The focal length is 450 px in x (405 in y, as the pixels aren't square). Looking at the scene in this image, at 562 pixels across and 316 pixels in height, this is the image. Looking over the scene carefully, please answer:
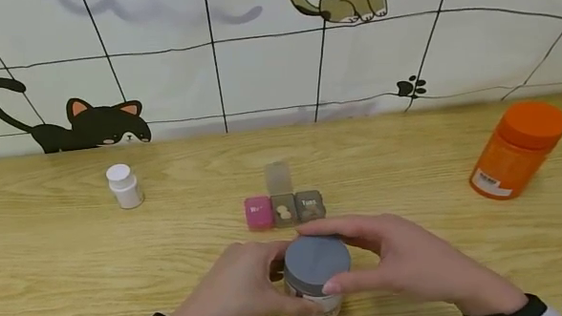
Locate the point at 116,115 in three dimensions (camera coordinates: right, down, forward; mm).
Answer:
(-212, -62, 570)

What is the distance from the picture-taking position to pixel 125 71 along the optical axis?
52.0cm

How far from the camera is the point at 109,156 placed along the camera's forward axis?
60.3 cm

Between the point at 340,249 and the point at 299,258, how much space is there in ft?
0.110

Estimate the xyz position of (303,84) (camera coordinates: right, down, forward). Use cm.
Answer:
(2.5, -9.7, 57.5)

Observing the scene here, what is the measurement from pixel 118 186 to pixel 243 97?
0.198m

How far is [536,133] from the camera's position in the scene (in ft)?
1.527

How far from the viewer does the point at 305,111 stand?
617mm

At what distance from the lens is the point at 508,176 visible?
506 mm

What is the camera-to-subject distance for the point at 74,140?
0.595 meters

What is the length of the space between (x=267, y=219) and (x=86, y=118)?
0.281 meters

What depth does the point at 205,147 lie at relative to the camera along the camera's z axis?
609 mm

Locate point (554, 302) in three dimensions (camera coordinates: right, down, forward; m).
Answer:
(0.245, 0.148, 0.450)

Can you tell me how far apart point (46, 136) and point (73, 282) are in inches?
9.48

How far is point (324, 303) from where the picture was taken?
0.378 meters

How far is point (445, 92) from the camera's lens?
0.609 meters
